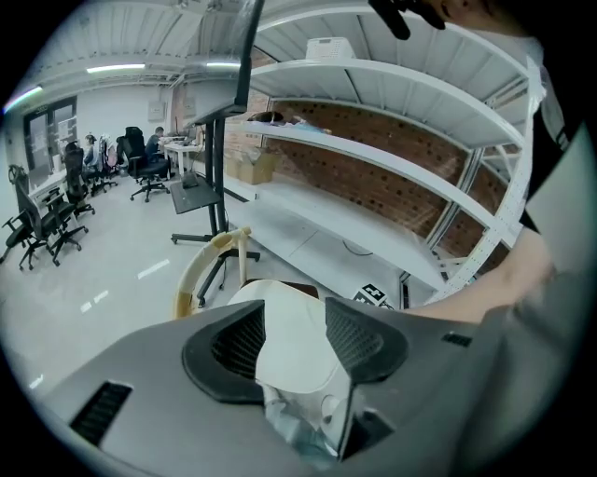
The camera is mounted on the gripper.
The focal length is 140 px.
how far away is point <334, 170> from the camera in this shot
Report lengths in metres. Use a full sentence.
Measured from the camera, point <334, 170> is 1.26 metres away.
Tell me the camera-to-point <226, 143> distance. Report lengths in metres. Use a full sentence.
Point <226, 143> appears at a camera distance of 1.89 metres.
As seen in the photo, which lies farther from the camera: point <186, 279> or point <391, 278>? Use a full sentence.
Checking point <186, 279> against point <391, 278>, the farther from the camera turns out to be point <391, 278>.
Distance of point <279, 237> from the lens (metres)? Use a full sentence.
Seen from the camera, point <279, 237> lies at a depth of 1.29 metres.
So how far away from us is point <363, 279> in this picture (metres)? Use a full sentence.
Point <363, 279> has a depth from the camera of 1.07 metres.
